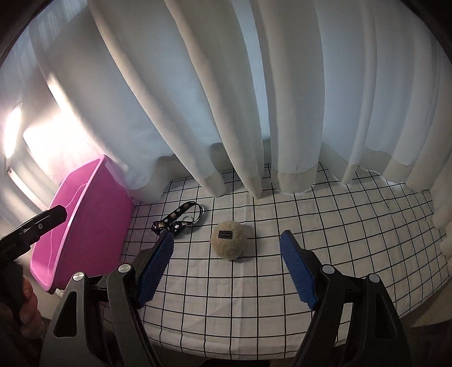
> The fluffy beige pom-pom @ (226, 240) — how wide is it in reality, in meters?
My estimate is 0.061 m.
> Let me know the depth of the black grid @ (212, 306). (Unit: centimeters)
Estimated at 26.9 cm.
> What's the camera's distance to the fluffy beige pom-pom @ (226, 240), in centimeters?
30.4 cm, roughly.
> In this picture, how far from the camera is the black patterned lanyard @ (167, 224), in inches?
Close to 14.3 in.
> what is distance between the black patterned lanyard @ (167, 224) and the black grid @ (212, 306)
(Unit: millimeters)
Somewhere around 197 mm.
